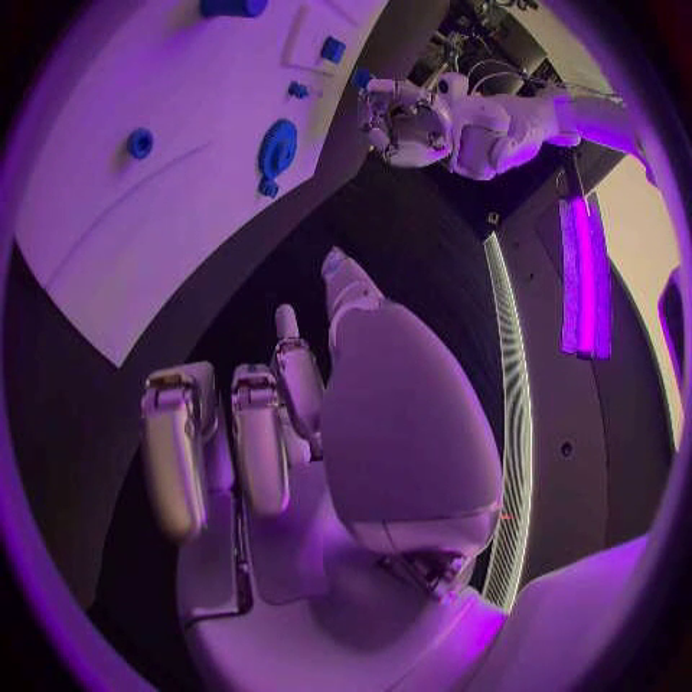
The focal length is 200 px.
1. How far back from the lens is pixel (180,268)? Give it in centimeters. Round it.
The camera is 15cm from pixel (180,268).
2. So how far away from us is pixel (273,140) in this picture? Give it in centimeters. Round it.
About 15cm from the camera.
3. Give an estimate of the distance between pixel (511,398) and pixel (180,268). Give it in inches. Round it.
It's about 69in.
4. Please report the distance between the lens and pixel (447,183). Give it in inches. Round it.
Maybe 78in.
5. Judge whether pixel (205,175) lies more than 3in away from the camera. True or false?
true
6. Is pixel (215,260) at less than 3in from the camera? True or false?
false
